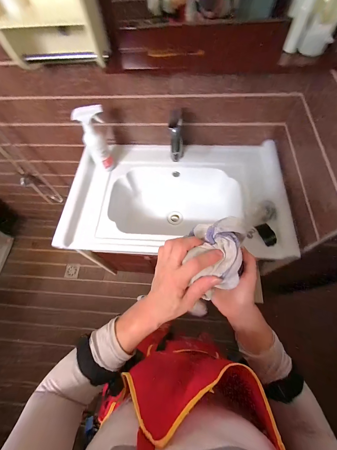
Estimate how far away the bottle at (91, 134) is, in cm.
64.4
